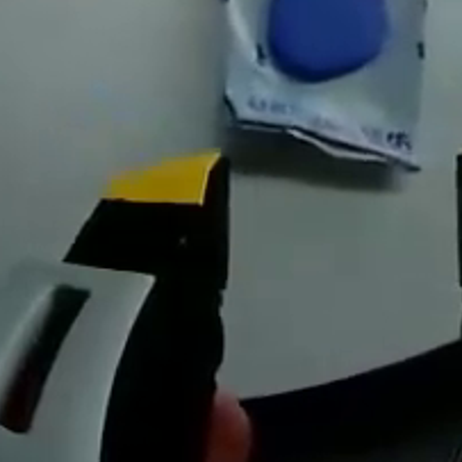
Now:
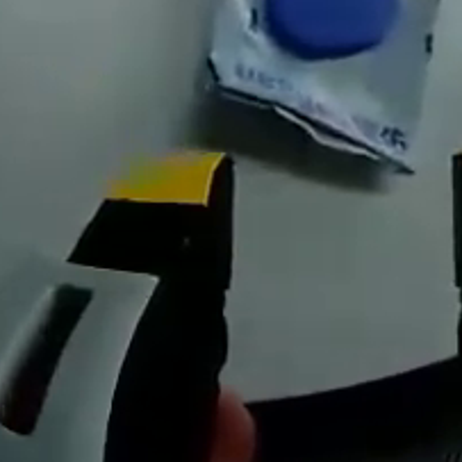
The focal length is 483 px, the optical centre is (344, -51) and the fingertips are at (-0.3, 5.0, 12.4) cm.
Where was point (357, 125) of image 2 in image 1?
[365, 134]
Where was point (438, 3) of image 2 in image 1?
[425, 12]
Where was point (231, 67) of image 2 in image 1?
[244, 100]
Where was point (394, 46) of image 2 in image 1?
[390, 57]
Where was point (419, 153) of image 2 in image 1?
[424, 151]
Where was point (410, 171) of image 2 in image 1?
[416, 169]
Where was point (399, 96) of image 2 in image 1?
[399, 102]
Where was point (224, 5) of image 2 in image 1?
[231, 46]
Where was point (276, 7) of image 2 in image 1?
[278, 40]
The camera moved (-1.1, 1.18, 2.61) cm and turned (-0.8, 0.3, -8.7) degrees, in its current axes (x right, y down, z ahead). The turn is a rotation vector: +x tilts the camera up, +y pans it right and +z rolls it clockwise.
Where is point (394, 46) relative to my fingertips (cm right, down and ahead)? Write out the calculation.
In image 1: (390, 57)
Lens distortion: small
Corrected for the turn = (390, 57) rotated by (0.8, -0.3, 8.7) degrees = (371, 55)
Shift in x = 371 − 394 = -23 px
Pixels from centre = 371 − 344 = 27 px
Depth = (focal length × move right − pixels from centre × move ahead) / shift = (483 × (-1.1) − 27 × 2.61) / (-23) = (-531.3 − 70.47) / (-23) = -601.77 / (-23) = 26.2 cm
Right of the camera ≈ 2.8 cm
Down from the camera ≈ 5.4 cm
Offset = (right, down, depth) − fingertips = (2.8, 5.4, 26.2) − (-0.3, 5.0, 12.4) = (3.1, 0.4, 13.8) cm
If I closed now, would that point be between the fingertips? no
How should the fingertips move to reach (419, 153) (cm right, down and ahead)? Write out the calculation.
In image 1: (424, 151)
Lens distortion: large, but it mostly cancels out here
Corrected for the turn = (424, 151) rotated by (0.8, -0.3, 8.7) degrees = (390, 153)
Shift in x = 390 − 419 = -29 px
Pixels from centre = 390 − 344 = 46 px
Depth = (focal length × move right − pixels from centre × move ahead) / shift = (483 × (-1.1) − 46 × 2.61) / (-29) = (-531.3 − 120.06) / (-29) = -651.36 / (-29) = 22.5 cm
Right of the camera ≈ 3.8 cm
Down from the camera ≈ 10.2 cm
Offset = (right, down, depth) − fingertips = (3.8, 10.2, 22.5) − (-0.3, 5.0, 12.4) = (4.1, 5.2, 10.1) cm
If I closed now, would that point be between the fingertips? no
